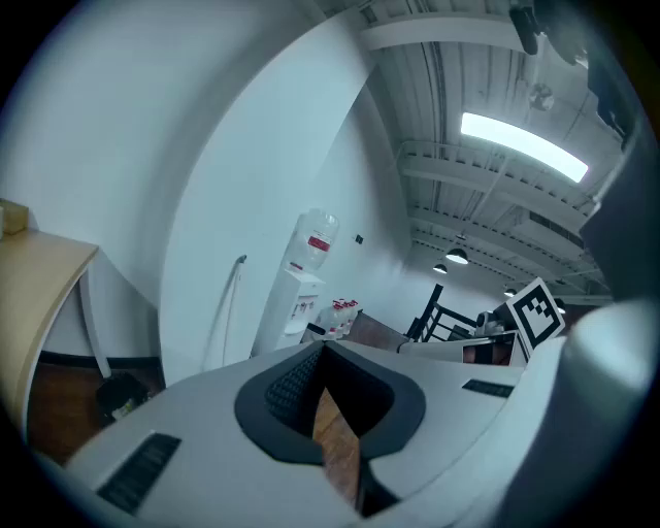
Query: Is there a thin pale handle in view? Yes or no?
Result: Yes.
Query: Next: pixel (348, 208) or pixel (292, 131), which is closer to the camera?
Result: Pixel (292, 131).
